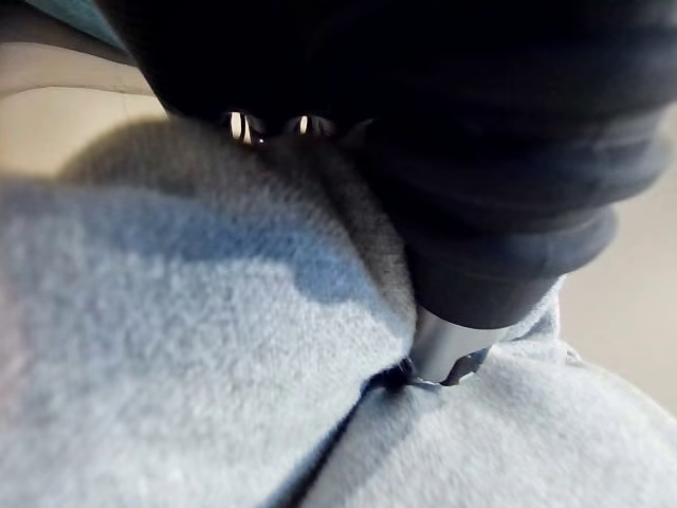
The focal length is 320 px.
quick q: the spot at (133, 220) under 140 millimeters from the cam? yep
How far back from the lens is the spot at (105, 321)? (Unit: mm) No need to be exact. 61 millimeters
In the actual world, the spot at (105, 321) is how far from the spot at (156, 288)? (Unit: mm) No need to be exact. 10 millimeters
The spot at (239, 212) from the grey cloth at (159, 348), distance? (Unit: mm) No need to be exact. 33 millimeters
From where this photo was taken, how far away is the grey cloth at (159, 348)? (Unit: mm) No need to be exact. 66 millimeters
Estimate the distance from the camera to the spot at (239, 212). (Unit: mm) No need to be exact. 67 millimeters
